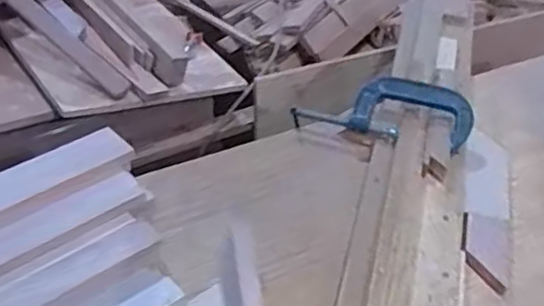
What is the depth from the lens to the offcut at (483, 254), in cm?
77.8
